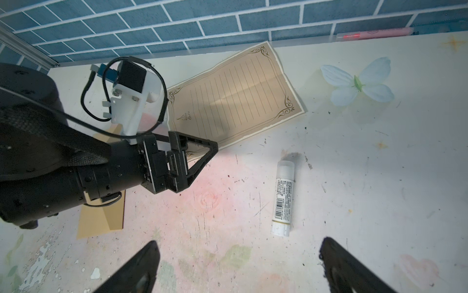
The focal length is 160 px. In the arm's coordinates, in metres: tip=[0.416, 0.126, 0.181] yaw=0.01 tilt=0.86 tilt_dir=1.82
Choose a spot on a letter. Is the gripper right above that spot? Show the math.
Letter: pixel (235, 101)
Going straight down, the gripper lands at: (266, 231)
Error right in the image ≈ -0.046 m
Error up in the image ≈ 0.220 m
Image right, in the arm's axes = (cos(yaw), sin(yaw)) = (cos(0.01), sin(0.01)) = (1.000, 0.010)
Image up, in the arm's axes = (-sin(yaw), cos(yaw)) = (-0.010, 1.000)
Move = error right × image right + error up × image up = -0.046 × (1.000, 0.010) + 0.220 × (-0.010, 1.000) = (-0.048, 0.220) m
Target = tip + move = (0.416, 0.126) + (-0.048, 0.220) = (0.368, 0.346) m
Length of the move = √((-0.048)² + 0.220²) = 0.225 m
Lined up (within 0.02 m)? 0.225 ≥ 0.02, so no
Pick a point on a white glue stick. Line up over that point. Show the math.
White glue stick: pixel (283, 200)
Going straight down, the gripper lands at: (266, 231)
Error right in the image ≈ 0.028 m
Error up in the image ≈ 0.038 m
Image right, in the arm's axes = (cos(yaw), sin(yaw)) = (cos(0.01), sin(0.01)) = (1.000, 0.010)
Image up, in the arm's axes = (-sin(yaw), cos(yaw)) = (-0.010, 1.000)
Move = error right × image right + error up × image up = 0.028 × (1.000, 0.010) + 0.038 × (-0.010, 1.000) = (0.028, 0.038) m
Target = tip + move = (0.416, 0.126) + (0.028, 0.038) = (0.444, 0.164) m
Length of the move = √(0.028² + 0.038²) = 0.047 m
Lined up to begin with (within 0.02 m)? 0.047 ≥ 0.02, so no
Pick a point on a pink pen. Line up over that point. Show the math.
Pink pen: pixel (375, 34)
Going straight down, the gripper lands at: (266, 231)
Error right in the image ≈ 0.217 m
Error up in the image ≈ 0.310 m
Image right, in the arm's axes = (cos(yaw), sin(yaw)) = (cos(0.01), sin(0.01)) = (1.000, 0.010)
Image up, in the arm's axes = (-sin(yaw), cos(yaw)) = (-0.010, 1.000)
Move = error right × image right + error up × image up = 0.217 × (1.000, 0.010) + 0.310 × (-0.010, 1.000) = (0.214, 0.312) m
Target = tip + move = (0.416, 0.126) + (0.214, 0.312) = (0.630, 0.438) m
Length of the move = √(0.214² + 0.312²) = 0.378 m
Lined up to begin with (within 0.02 m)? 0.378 ≥ 0.02, so no
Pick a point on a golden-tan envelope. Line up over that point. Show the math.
Golden-tan envelope: pixel (103, 218)
Going straight down, the gripper lands at: (266, 231)
Error right in the image ≈ -0.317 m
Error up in the image ≈ 0.019 m
Image right, in the arm's axes = (cos(yaw), sin(yaw)) = (cos(0.01), sin(0.01)) = (1.000, 0.010)
Image up, in the arm's axes = (-sin(yaw), cos(yaw)) = (-0.010, 1.000)
Move = error right × image right + error up × image up = -0.317 × (1.000, 0.010) + 0.019 × (-0.010, 1.000) = (-0.317, 0.016) m
Target = tip + move = (0.416, 0.126) + (-0.317, 0.016) = (0.099, 0.142) m
Length of the move = √((-0.317)² + 0.016²) = 0.317 m
Lined up to begin with (within 0.02 m)? 0.317 ≥ 0.02, so no
